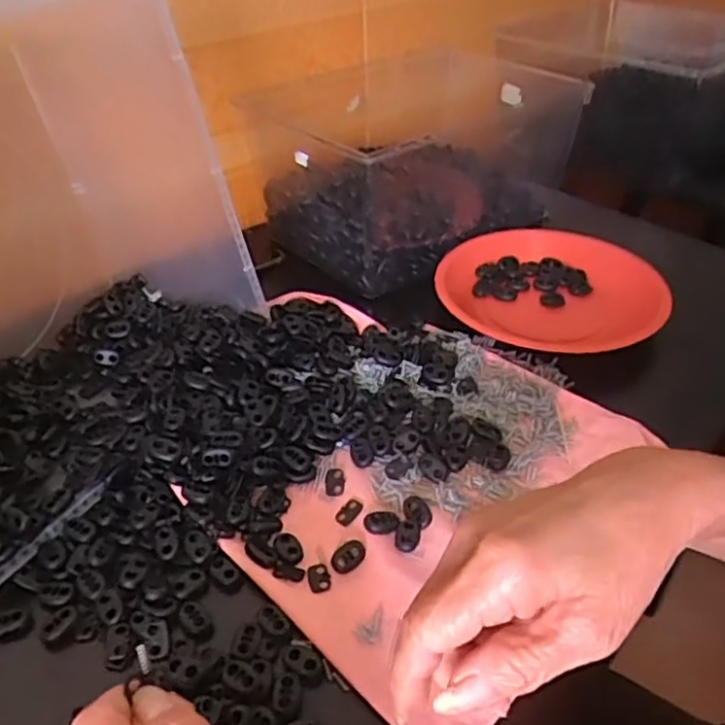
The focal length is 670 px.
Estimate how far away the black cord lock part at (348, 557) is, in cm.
39.3
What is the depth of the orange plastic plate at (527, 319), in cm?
59.8
